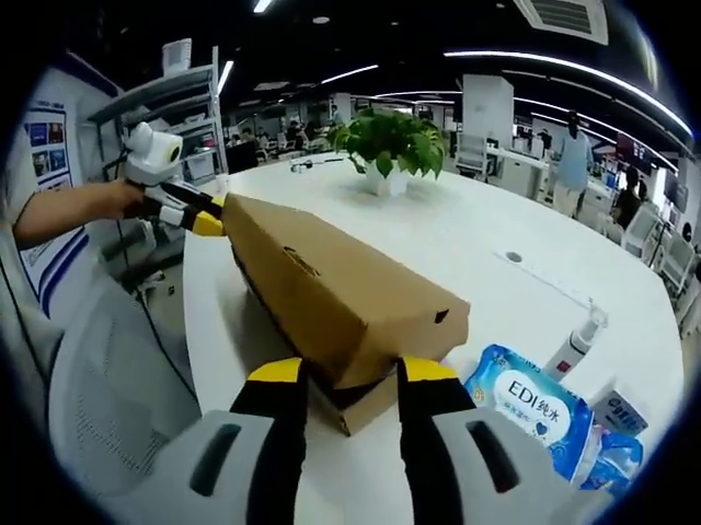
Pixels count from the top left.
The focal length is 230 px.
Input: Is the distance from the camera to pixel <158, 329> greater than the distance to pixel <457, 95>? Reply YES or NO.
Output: NO
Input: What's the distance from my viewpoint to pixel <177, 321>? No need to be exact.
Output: 1.3 metres
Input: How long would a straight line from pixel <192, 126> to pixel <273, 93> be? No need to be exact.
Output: 4.7 metres
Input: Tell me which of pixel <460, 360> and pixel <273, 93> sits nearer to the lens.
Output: pixel <460, 360>
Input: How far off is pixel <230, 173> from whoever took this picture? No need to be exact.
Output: 2.3 metres
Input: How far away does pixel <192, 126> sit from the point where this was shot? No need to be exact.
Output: 1.5 metres
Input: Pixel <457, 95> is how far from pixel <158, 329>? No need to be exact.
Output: 6.6 metres
